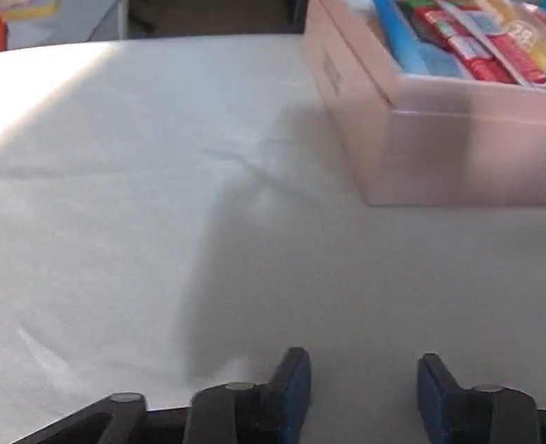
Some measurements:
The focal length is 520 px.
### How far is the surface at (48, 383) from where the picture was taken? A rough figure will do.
About 16 cm.

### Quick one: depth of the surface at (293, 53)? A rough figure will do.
About 39 cm.

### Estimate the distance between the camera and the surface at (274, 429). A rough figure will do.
About 9 cm.

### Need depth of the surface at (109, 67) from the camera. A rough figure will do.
About 35 cm.

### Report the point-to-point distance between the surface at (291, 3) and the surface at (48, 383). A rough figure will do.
About 213 cm.

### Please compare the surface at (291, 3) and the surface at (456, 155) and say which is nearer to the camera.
The surface at (456, 155).

